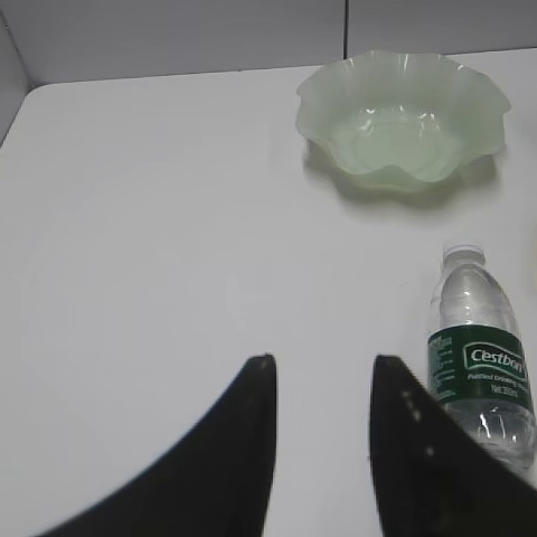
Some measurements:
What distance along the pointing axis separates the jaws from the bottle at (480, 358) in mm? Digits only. 196
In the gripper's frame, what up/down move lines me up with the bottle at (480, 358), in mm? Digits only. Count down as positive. 114
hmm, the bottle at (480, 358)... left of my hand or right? right
